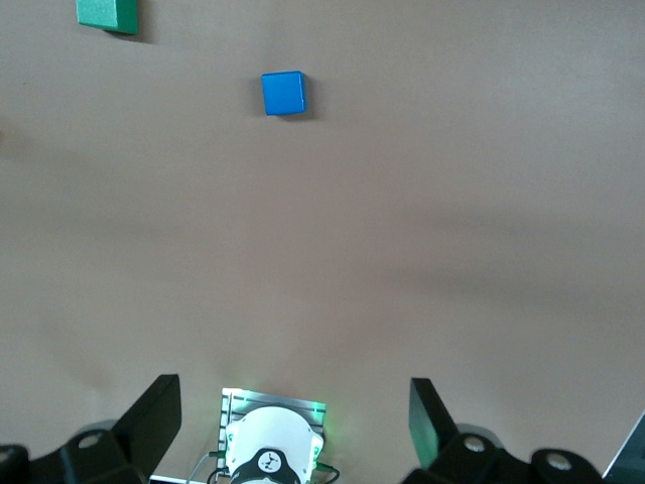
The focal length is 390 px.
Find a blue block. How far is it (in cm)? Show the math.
Location: (285, 96)
Opposite edges: (282, 73), (286, 114)
Apparent size = √((286 − 282)² + (114 − 73)²) = 41 px
True size ≈ 4.9 cm
Distance = focal length × true size / apparent size = 390 × 4.9 / 41 = 46.6 cm
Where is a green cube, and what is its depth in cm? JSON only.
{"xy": [115, 15], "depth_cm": 46.1}
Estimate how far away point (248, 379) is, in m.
0.716
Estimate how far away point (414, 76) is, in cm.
52.3
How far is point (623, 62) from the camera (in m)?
0.509
